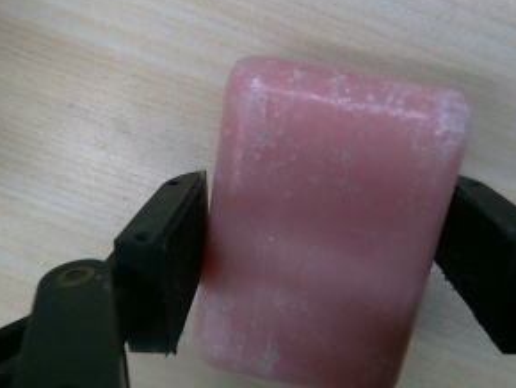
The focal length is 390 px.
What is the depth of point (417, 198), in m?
0.071
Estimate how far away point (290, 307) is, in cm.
7.8
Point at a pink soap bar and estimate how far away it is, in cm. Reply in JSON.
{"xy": [342, 145], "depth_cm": 7.0}
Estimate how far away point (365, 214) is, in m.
0.072
